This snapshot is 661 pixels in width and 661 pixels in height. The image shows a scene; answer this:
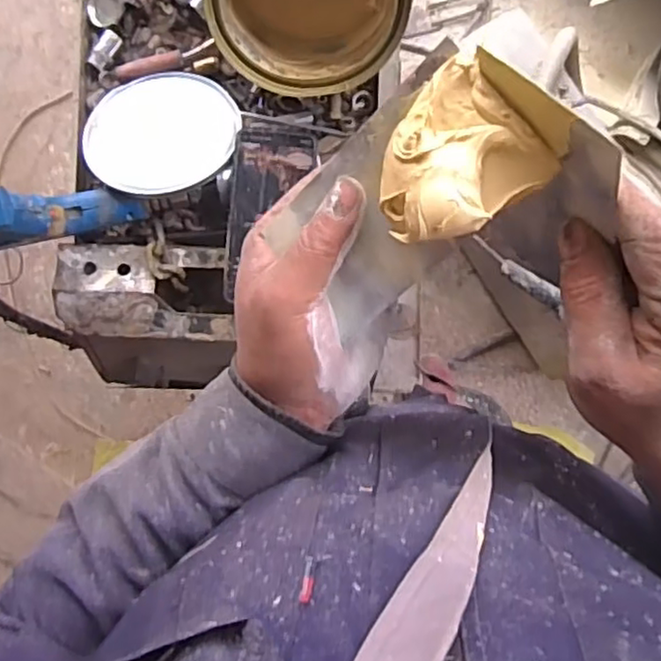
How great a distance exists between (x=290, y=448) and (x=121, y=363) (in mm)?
475

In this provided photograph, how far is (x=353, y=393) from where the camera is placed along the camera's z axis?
0.366 metres

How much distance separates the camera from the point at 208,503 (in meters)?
0.362

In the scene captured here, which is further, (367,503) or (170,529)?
(170,529)

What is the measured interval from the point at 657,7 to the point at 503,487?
5.412 feet

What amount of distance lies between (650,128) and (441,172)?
138.9cm

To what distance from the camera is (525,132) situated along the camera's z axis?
0.938 ft

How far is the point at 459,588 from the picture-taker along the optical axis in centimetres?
27.0

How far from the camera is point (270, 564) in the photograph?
26.9cm

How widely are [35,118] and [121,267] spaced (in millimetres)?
1168

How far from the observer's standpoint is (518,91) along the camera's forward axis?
284 millimetres

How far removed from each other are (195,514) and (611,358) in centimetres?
22.8

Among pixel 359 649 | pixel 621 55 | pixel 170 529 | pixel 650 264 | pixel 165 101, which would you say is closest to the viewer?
pixel 359 649

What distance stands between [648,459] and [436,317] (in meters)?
1.210

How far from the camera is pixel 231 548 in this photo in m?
0.271

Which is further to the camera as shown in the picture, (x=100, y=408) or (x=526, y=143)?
(x=100, y=408)

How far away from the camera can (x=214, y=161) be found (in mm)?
607

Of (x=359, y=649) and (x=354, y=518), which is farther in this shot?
(x=354, y=518)

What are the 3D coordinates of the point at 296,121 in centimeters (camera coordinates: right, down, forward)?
(-3.6, -21.4, 66.5)

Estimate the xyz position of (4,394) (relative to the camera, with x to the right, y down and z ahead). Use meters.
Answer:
(-0.810, 0.160, 1.578)

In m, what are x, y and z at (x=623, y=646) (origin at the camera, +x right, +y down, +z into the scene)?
(0.108, 0.117, 0.250)

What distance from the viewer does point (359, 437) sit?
1.300ft

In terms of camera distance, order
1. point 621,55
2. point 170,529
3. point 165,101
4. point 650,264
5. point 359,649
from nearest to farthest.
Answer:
1. point 359,649
2. point 650,264
3. point 170,529
4. point 165,101
5. point 621,55
